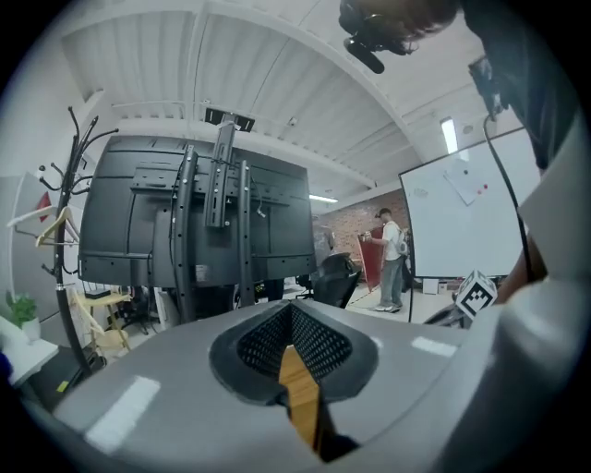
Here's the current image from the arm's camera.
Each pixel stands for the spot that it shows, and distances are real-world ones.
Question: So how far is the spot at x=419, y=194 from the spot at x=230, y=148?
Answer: 1.33 m

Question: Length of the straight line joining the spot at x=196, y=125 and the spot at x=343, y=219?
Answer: 4.27 m

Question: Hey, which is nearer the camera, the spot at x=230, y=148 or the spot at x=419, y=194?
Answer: the spot at x=230, y=148

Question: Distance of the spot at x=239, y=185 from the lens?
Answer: 0.49 m

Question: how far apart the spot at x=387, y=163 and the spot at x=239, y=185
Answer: 3.47 m

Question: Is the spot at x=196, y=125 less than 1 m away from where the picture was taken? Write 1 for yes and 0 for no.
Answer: 0

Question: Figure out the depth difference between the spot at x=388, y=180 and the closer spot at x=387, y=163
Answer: 0.82 m

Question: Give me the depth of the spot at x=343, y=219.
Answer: 4.29 m

